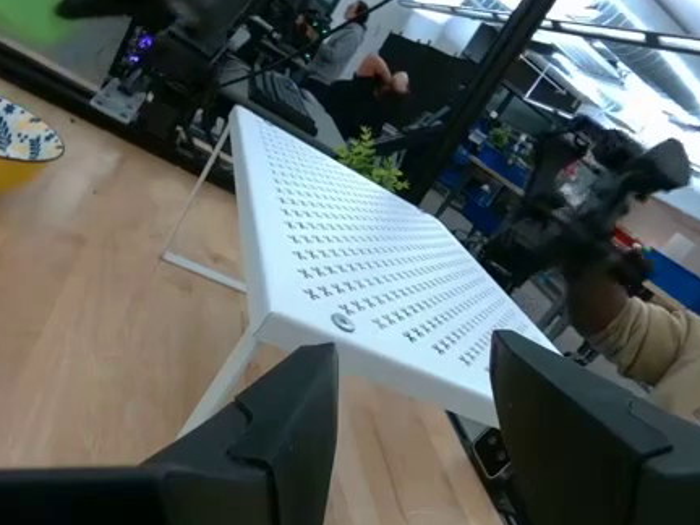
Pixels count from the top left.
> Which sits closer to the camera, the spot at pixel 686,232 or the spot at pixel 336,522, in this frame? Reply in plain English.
The spot at pixel 336,522, I think.
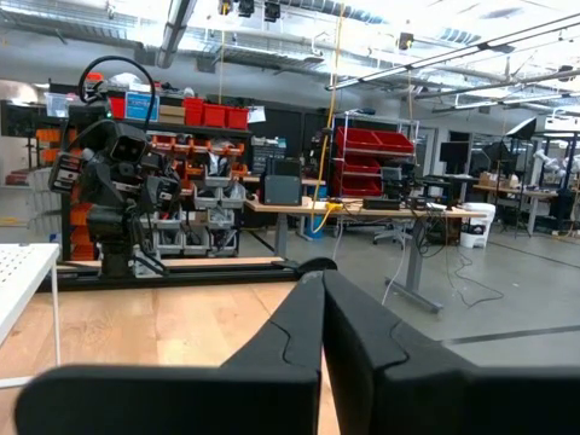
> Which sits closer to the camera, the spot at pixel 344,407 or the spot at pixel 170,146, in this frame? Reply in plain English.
The spot at pixel 344,407, I think.
